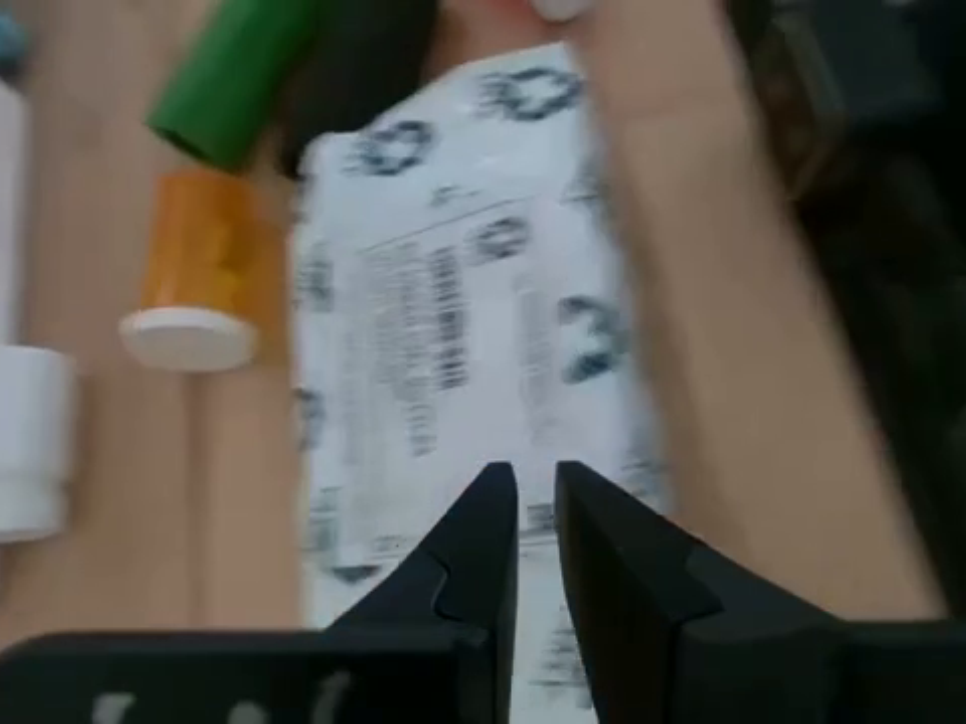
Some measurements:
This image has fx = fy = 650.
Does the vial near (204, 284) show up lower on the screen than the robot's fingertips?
no
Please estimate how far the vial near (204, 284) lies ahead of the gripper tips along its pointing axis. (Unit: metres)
0.128
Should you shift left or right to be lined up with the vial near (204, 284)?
left
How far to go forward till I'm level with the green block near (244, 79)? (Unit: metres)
0.185
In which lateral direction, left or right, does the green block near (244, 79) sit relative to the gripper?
left
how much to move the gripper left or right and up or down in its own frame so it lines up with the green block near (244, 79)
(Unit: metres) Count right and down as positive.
[-0.100, -0.076]
